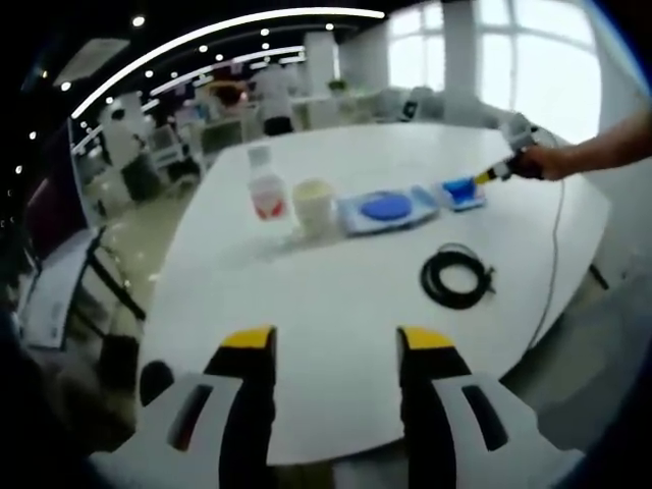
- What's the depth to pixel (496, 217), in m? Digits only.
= 0.397
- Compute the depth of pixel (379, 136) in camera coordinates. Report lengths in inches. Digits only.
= 34.6
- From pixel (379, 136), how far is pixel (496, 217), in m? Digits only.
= 0.656
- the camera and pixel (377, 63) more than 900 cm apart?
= No
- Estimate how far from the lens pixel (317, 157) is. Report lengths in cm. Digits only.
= 69.1
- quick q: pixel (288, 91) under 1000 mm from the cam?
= No
